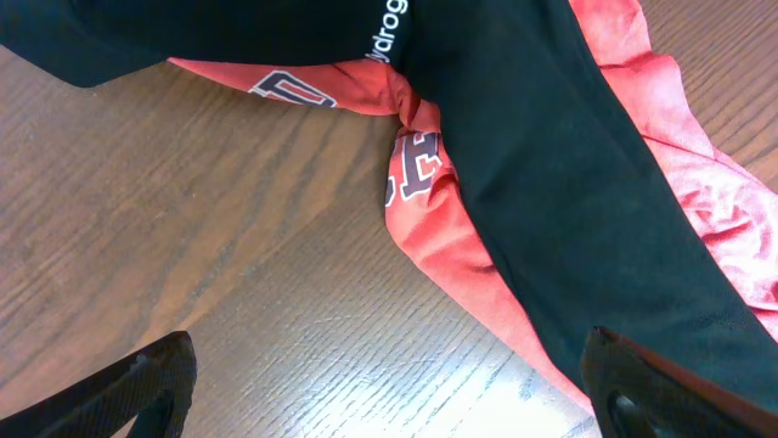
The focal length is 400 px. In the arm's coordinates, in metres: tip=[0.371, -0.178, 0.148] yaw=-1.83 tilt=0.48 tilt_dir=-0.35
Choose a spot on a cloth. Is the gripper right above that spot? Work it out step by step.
Cloth: pixel (727, 202)
Spot straight below the gripper: (375, 285)
Offset right in the image ≈ 0.225 m
Offset up in the image ≈ 0.054 m
Image right, in the arm's axes = (cos(yaw), sin(yaw)) = (cos(-1.83), sin(-1.83)) = (-0.256, -0.967)
Image up, in the arm's axes = (-sin(yaw), cos(yaw)) = (0.967, -0.256)
Move = offset right · image right + offset up · image up = 0.225 · (-0.256, -0.967) + 0.054 · (0.967, -0.256) = (-0.005, -0.231) m
New position = tip + move = (0.371, -0.178) + (-0.005, -0.231) = (0.366, -0.409) m
Distance to move = √((-0.005)² + (-0.231)²) = 0.231 m
Lined up (within 0.02 m)? 0.231 ≥ 0.02, so no
